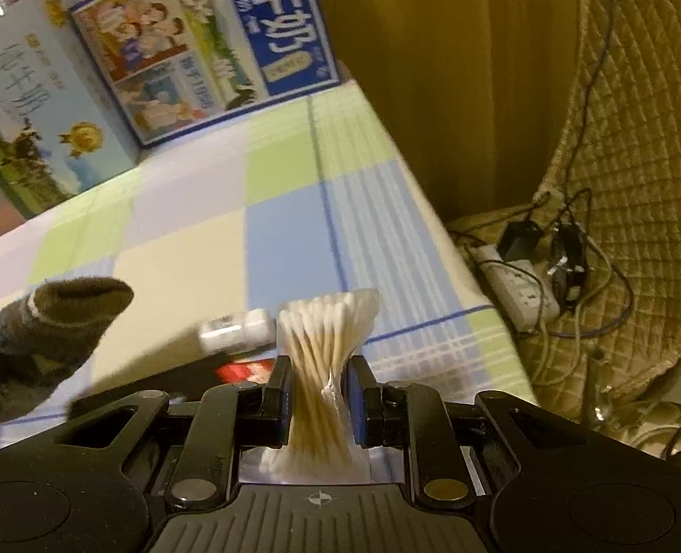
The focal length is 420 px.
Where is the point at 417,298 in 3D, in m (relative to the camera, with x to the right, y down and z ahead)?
(0.053, 0.015, 0.293)

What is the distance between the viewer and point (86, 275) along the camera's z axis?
1.289ft

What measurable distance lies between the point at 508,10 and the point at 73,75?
2.075 ft

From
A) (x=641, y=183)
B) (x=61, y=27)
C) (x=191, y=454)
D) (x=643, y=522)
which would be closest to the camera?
(x=643, y=522)

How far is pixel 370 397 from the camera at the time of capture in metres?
0.10

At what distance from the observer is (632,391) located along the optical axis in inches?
19.80

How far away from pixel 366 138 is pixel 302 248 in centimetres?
14.8

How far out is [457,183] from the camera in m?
0.80

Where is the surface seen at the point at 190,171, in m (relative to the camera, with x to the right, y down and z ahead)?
(-0.170, -0.119, 0.458)

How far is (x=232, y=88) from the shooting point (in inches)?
19.00

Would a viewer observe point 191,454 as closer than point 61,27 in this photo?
Yes

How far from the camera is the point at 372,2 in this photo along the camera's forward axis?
20.29 inches

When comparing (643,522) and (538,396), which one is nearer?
(643,522)

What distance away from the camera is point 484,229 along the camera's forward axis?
73.8 centimetres

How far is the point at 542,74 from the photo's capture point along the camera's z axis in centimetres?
66.0

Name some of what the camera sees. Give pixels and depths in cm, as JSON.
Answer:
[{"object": "power strip", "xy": [516, 285], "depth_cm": 60.1}, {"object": "padded chair", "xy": [677, 141], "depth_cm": 41.9}, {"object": "small white bottle", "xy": [237, 328], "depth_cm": 27.8}]

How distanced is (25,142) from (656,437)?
77.5 cm

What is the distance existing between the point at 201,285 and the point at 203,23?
0.30 meters
